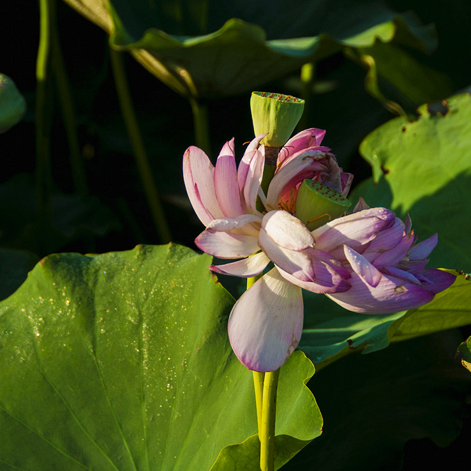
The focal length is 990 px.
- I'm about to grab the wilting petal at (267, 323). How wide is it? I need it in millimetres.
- 62 millimetres
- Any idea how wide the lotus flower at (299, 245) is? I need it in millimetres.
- 224 millimetres
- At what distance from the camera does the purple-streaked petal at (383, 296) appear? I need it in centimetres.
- 82.2 centimetres
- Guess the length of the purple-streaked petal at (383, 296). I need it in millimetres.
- 96 millimetres
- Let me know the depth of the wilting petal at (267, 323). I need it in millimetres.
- 841 millimetres
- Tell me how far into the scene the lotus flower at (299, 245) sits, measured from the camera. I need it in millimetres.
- 814 millimetres
